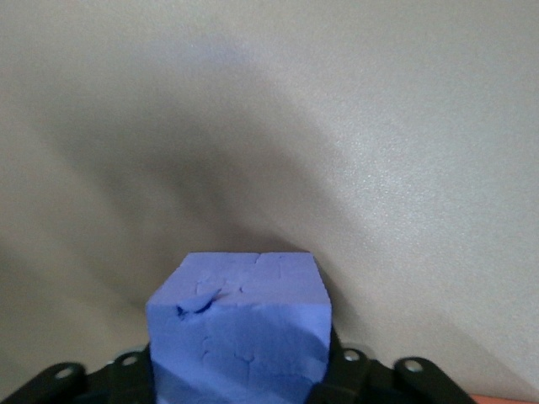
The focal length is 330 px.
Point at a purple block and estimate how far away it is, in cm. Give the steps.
Location: (240, 321)
Opposite edges: (148, 328), (330, 328)
Size in pixels = 330 - 148 = 182 px
Physical size ~ 6.0 cm
Distance = focal length * physical size / size in pixels = 330 * 6.0 / 182 = 10.9 cm
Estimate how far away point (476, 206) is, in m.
0.151
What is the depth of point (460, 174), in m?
0.150
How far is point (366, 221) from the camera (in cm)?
15.7
